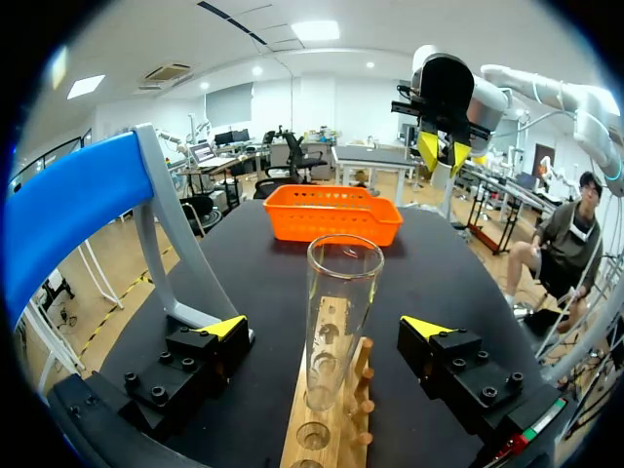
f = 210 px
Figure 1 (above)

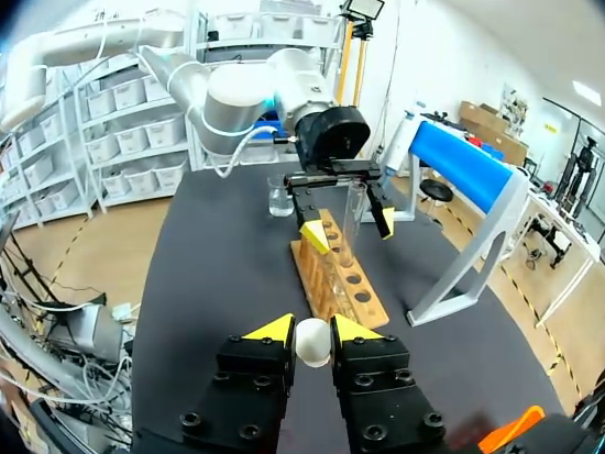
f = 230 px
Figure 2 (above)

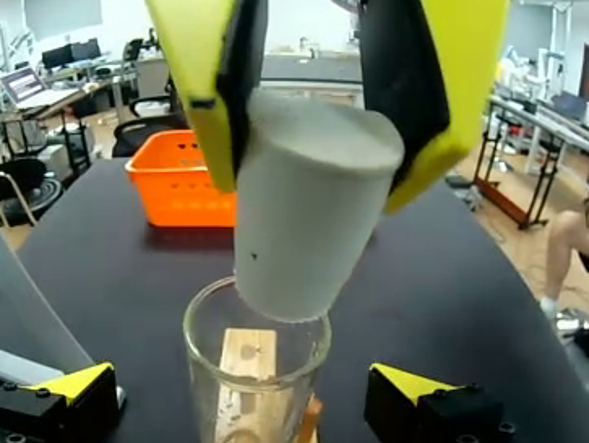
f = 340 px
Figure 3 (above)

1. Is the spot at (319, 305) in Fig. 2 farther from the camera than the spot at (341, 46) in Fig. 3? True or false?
False.
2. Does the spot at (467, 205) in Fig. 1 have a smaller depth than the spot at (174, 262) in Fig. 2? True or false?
False.
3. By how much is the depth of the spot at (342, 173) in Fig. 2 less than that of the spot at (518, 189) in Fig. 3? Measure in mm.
2354
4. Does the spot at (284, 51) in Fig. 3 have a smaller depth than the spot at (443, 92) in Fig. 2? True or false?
False.
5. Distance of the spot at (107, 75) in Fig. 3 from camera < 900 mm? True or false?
False.
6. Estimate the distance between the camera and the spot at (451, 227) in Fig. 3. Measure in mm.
478
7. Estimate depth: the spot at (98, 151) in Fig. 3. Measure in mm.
2653
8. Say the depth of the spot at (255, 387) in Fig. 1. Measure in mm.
186
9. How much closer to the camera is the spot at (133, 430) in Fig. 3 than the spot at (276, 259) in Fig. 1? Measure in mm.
200
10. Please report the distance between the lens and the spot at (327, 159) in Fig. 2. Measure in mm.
288
